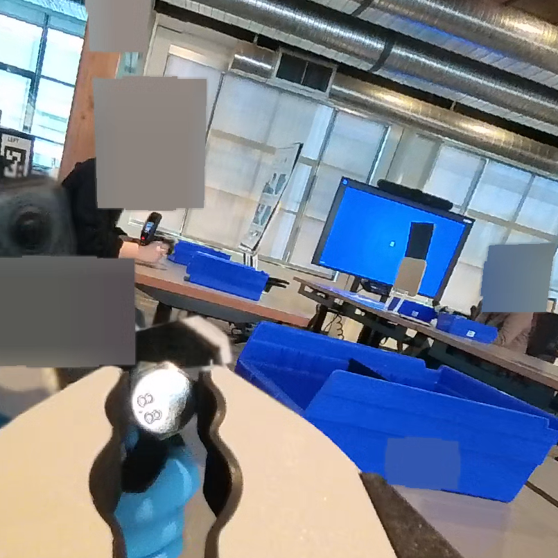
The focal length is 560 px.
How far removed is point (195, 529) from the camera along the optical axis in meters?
0.346

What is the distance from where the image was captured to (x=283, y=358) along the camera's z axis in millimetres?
725

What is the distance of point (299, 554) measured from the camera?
0.247ft

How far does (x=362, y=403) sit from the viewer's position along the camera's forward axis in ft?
1.756

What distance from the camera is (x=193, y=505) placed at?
1.251ft
